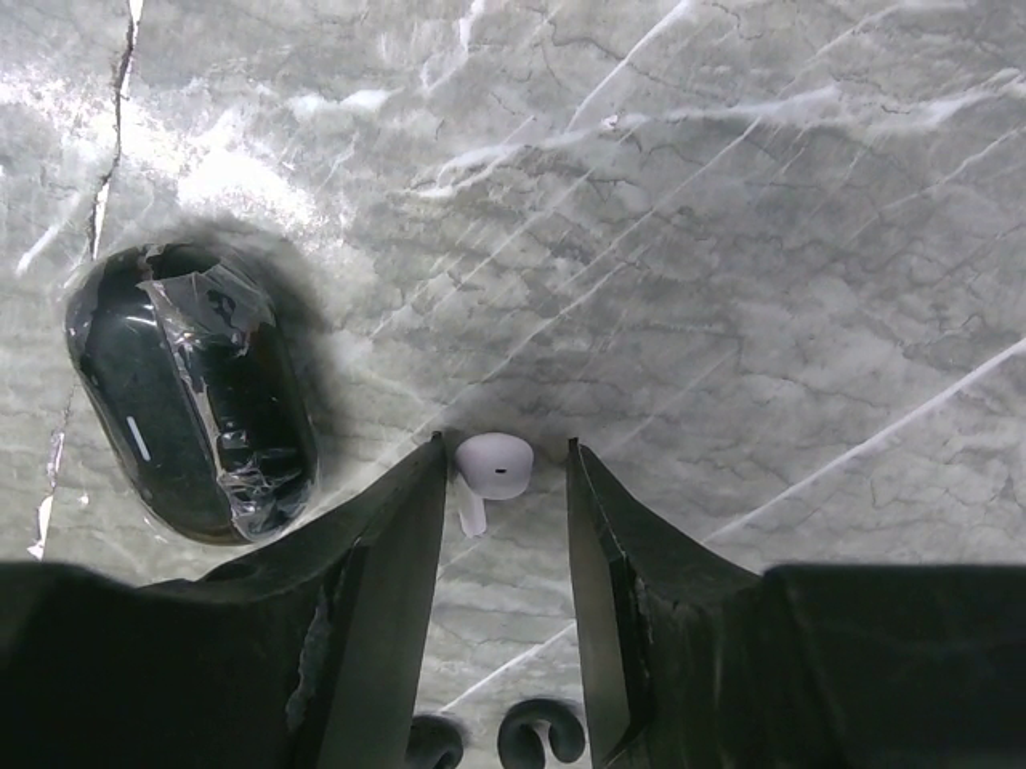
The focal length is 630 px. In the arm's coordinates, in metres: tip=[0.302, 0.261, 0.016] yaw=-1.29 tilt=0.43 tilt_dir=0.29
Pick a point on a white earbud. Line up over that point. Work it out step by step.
White earbud: at (492, 460)
Going straight down, the gripper lands at: (502, 459)
Offset right in the image: about -0.002 m
Offset up in the image: about 0.002 m
Image right, in the arm's axes = (cos(yaw), sin(yaw)) = (cos(-1.29), sin(-1.29)) = (0.277, -0.961)
Image up, in the arm's axes = (-sin(yaw), cos(yaw)) = (0.961, 0.277)
Move = offset right * image right + offset up * image up = -0.002 * (0.277, -0.961) + 0.002 * (0.961, 0.277) = (0.001, 0.002) m
Goal = tip + move = (0.302, 0.261) + (0.001, 0.002) = (0.303, 0.263) m
Distance to move = sqrt(0.001^2 + 0.002^2) = 0.002 m
Lined up before the move (within 0.02 m)? 0.002 < 0.02, so yes
